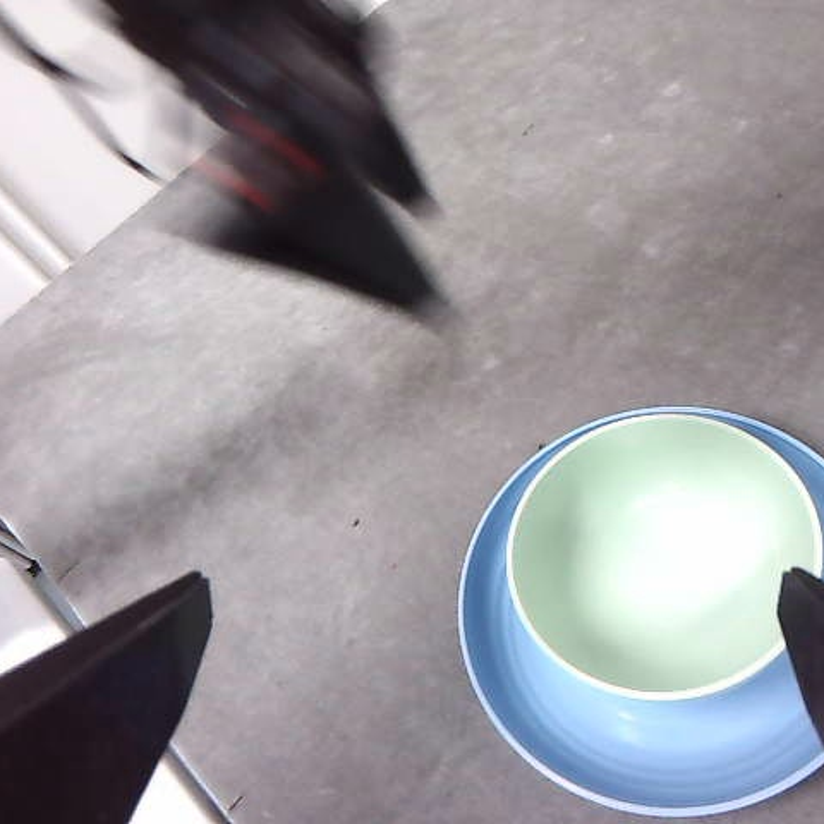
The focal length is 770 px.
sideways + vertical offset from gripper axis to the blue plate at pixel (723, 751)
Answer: right 3.8 in / down 7.3 in
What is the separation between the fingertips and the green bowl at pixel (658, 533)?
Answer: 11.2 in
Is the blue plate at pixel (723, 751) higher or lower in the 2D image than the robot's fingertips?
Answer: lower
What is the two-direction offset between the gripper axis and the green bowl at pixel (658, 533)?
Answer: right 3.3 in / down 5.1 in
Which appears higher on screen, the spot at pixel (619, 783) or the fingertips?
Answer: the fingertips
